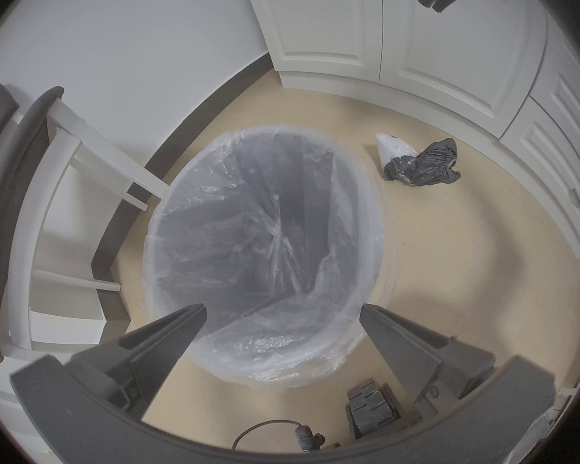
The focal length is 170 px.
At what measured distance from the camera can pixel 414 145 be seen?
0.386 m

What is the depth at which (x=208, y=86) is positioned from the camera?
1.659ft

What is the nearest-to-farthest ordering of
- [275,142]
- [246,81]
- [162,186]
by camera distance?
[275,142] → [162,186] → [246,81]

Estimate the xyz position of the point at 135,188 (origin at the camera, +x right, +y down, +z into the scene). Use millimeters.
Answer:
(-572, -158, 475)

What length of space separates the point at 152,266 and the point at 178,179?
0.103 metres

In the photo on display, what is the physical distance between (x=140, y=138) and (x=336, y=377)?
2.868 feet

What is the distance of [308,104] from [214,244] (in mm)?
587

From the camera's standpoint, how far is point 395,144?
311 mm

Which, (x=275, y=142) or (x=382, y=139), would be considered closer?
(x=275, y=142)

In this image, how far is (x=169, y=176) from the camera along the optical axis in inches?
21.76

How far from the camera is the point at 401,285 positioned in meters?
0.300

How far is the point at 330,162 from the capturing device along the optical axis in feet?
0.479

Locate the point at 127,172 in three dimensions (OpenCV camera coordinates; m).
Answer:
(-0.254, -0.091, 0.190)

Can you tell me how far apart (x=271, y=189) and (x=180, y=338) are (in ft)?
0.615

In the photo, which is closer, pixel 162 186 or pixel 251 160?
pixel 251 160

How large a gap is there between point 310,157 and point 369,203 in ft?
0.253

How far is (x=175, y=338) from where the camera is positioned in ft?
0.196

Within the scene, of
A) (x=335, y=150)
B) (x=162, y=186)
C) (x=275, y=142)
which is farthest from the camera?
(x=162, y=186)

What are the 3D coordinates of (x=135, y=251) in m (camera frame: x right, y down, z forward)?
(-0.559, 0.078, 0.477)

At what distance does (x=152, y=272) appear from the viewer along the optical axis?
14.0 centimetres

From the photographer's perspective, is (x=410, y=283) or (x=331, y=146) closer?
(x=331, y=146)

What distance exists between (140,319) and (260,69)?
1.175 metres

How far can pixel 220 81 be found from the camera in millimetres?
530
